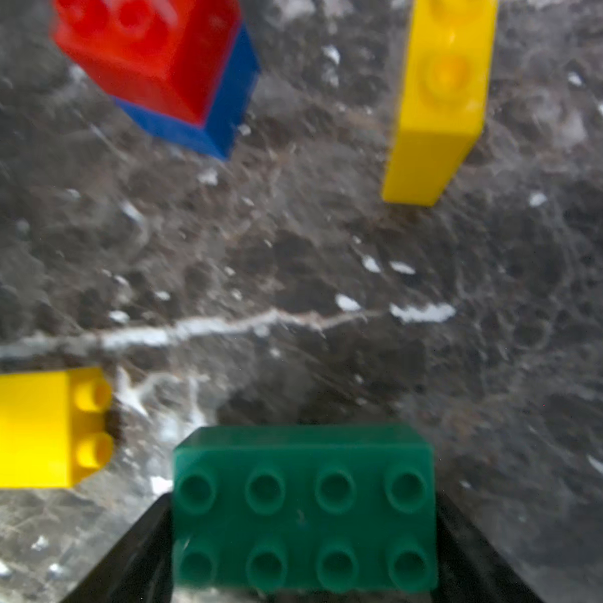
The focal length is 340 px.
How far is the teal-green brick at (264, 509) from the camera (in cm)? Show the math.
Real span ≈ 6.0 cm
Edge pixels: (172, 511), (434, 507)
Span in the image = sqrt((434 - 172)^2 + (511 - 507)^2) = 262 px
Depth = focal length * real span / span in the image = 340 * 6.0 / 262 = 7.8 cm
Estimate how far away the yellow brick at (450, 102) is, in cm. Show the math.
Real span ≈ 1.6 cm
Edge pixels: (402, 94), (485, 108)
Span in the image = sqrt((485 - 402)^2 + (108 - 94)^2) = 84 px
Depth = focal length * real span / span in the image = 340 * 1.6 / 84 = 6.5 cm
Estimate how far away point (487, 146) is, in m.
0.101
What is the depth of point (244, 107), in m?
0.112
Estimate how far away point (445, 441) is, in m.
0.099
